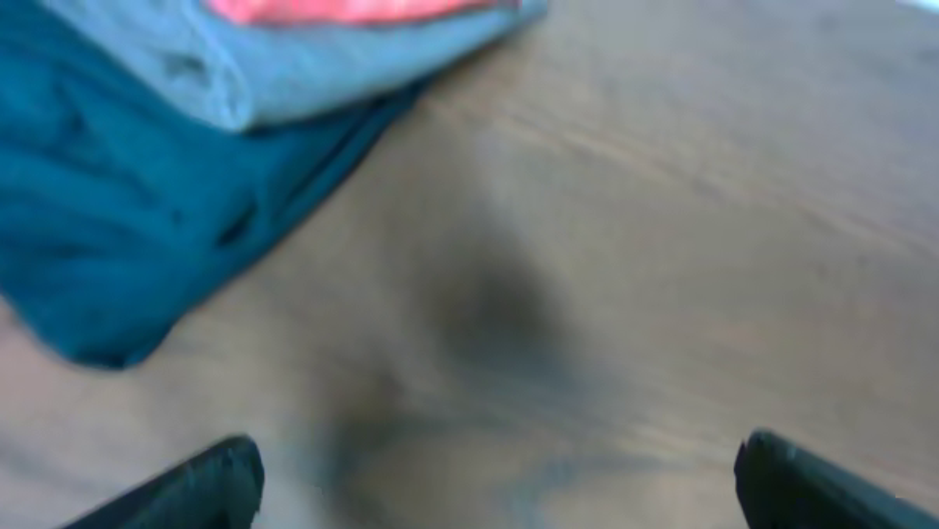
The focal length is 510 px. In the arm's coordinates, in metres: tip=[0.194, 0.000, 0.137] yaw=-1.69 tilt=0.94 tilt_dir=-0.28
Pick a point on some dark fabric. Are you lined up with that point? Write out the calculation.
Dark fabric: pixel (150, 201)
Going straight down, the gripper lands at: (425, 501)
Offset right in the picture ≈ -0.123 m
Offset up in the picture ≈ 0.104 m
Picture right, in the arm's axes = (cos(yaw), sin(yaw)) = (cos(-1.69), sin(-1.69)) = (-0.119, -0.993)
Picture up, in the arm's axes = (-sin(yaw), cos(yaw)) = (0.993, -0.119)
Move = offset right × picture right + offset up × picture up = -0.123 × (-0.119, -0.993) + 0.104 × (0.993, -0.119) = (0.118, 0.110) m
Target = tip + move = (0.194, 0.000) + (0.118, 0.110) = (0.312, 0.110) m
Distance to move = √(0.118² + 0.110²) = 0.161 m
Lined up (within 0.02 m)? 0.161 ≥ 0.02, so no
